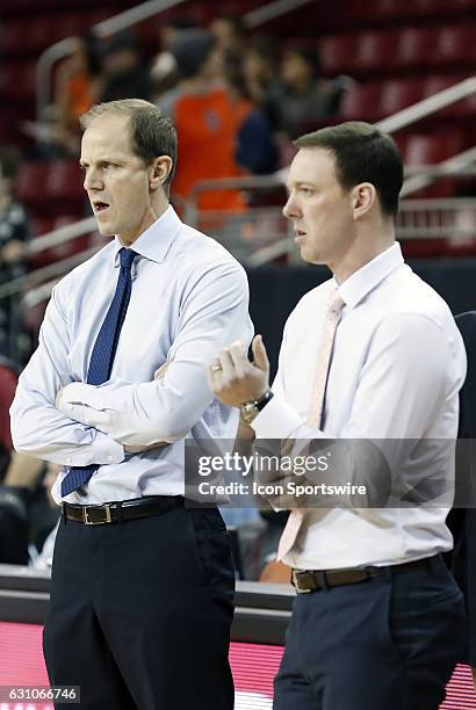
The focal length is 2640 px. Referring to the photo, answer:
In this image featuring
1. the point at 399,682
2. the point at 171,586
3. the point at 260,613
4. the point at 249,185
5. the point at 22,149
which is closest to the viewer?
the point at 399,682

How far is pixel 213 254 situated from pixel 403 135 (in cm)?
1251

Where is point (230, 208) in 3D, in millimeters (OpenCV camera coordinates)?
(-43, -838, 15055)

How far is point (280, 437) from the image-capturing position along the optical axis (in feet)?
13.7

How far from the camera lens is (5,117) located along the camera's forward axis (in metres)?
21.6

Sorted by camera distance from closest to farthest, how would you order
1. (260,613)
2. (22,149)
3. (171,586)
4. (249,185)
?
(171,586) → (260,613) → (249,185) → (22,149)

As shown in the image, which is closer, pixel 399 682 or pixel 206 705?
pixel 399 682

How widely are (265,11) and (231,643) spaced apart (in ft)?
50.6

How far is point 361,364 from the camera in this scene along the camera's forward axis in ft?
14.1

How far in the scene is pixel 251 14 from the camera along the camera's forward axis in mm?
21266

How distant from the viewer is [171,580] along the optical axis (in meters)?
4.90

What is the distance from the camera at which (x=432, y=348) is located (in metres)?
4.18

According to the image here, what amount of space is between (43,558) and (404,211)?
6324 millimetres

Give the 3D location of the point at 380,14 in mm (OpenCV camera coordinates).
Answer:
(1112, -2664, 20625)

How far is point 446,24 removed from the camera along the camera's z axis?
65.0 feet

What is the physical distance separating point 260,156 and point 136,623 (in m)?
10.8

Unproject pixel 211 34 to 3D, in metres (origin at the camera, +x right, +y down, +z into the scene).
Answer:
(-0.18, -2.22, 18.28)

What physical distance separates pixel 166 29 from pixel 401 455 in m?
15.8

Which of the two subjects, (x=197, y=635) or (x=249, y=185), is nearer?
(x=197, y=635)

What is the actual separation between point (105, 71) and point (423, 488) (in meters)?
14.4

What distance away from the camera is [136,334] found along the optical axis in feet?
17.0

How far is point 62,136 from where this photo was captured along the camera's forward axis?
766 inches

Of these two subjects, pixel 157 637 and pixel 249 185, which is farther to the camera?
pixel 249 185
